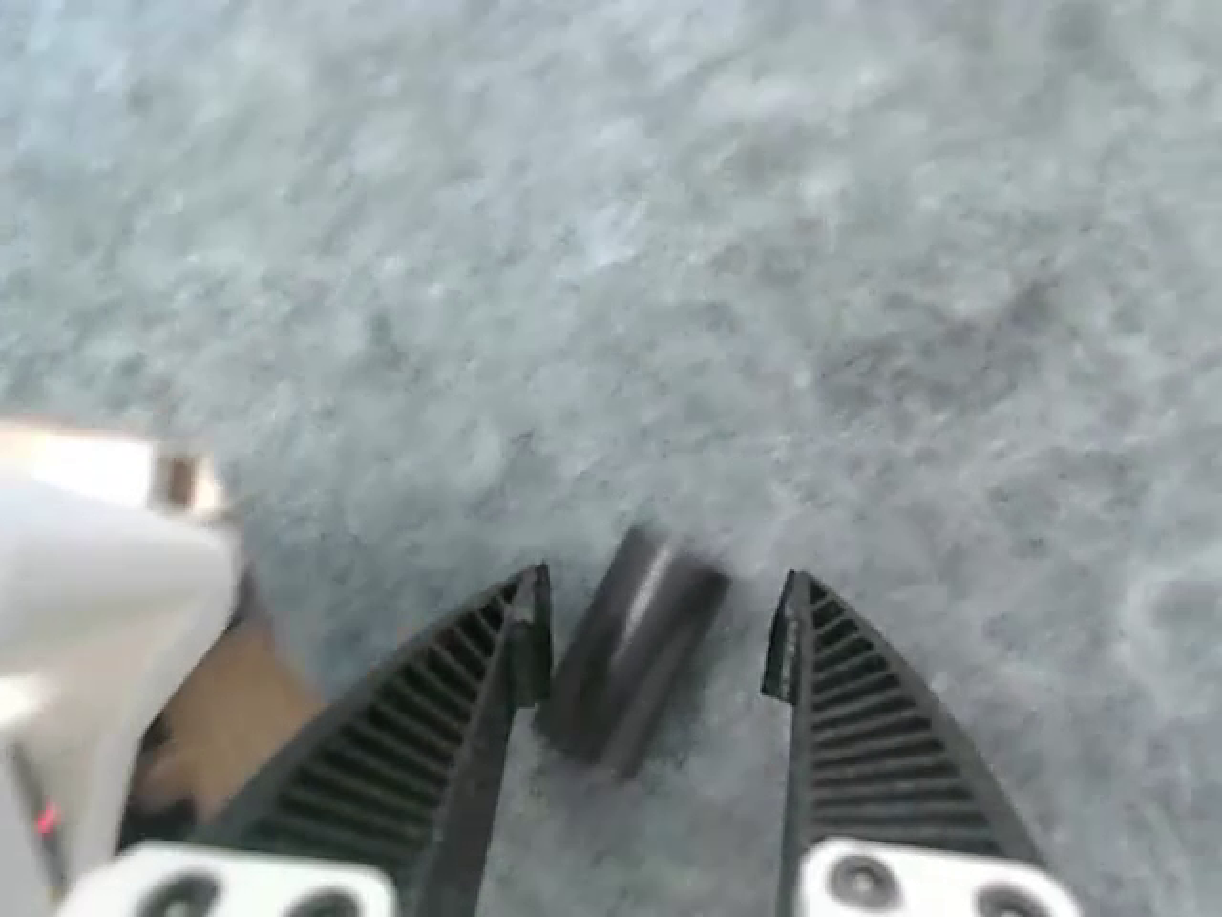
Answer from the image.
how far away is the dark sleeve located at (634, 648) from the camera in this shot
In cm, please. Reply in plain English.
The camera sees the dark sleeve located at (634, 648) at a depth of 13.0 cm.
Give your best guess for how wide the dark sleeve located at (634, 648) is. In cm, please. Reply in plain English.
The dark sleeve located at (634, 648) measures 1.7 cm across.
